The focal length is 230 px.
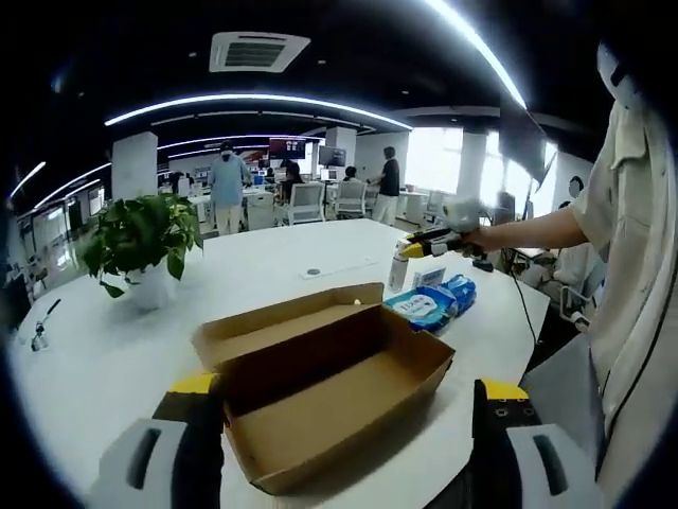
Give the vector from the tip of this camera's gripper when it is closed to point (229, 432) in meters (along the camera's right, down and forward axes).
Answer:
(-0.113, 0.097, 0.028)

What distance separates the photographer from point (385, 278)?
0.67 metres

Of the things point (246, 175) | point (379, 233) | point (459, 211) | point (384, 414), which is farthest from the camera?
point (246, 175)

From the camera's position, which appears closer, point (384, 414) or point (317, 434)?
point (384, 414)

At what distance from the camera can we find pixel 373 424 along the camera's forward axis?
189mm

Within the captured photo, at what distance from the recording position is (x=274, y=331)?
0.37 meters

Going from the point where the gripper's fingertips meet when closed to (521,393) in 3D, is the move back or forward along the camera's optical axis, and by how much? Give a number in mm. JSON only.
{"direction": "back", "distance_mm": 52}

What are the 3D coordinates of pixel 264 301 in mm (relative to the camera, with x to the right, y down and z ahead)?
(-206, 58, 510)

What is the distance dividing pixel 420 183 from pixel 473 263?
471.8cm

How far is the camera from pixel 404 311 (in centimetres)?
44.6

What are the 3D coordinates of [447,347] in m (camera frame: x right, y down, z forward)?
(0.136, 0.097, 0.281)

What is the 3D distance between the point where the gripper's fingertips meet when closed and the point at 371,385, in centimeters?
23.0

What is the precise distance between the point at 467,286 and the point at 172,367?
2.281ft

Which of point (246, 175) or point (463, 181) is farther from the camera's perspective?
point (463, 181)

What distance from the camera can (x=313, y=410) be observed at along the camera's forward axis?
0.27 meters

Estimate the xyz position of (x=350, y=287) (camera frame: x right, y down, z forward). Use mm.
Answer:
(0, 21, 461)

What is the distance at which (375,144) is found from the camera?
18.124ft

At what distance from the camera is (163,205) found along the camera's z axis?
0.34 meters

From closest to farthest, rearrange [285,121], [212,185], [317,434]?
[317,434] < [212,185] < [285,121]

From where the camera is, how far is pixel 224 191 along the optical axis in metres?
2.21

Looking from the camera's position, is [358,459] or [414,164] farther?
[414,164]

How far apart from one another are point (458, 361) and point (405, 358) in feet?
0.39

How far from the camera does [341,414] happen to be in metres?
0.27

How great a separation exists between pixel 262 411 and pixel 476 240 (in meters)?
0.50

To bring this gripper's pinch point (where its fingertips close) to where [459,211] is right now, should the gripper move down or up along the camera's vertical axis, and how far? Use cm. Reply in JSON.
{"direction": "up", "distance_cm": 18.0}

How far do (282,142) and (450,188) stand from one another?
3.57 metres

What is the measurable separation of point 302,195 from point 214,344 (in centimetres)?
249.2
